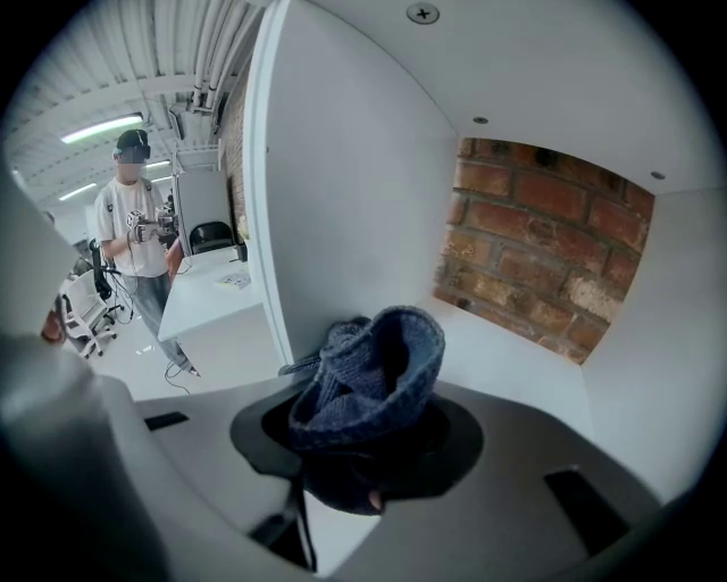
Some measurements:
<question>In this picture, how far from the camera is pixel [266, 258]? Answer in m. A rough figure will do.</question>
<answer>0.07 m</answer>
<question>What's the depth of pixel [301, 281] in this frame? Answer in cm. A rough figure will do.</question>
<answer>8 cm</answer>
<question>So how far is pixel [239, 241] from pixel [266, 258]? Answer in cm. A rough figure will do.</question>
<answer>210 cm</answer>
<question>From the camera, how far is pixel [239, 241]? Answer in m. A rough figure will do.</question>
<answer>1.63 m</answer>
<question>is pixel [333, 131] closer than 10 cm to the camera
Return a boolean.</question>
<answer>true</answer>
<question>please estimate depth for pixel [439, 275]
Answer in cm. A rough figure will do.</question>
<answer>33 cm</answer>
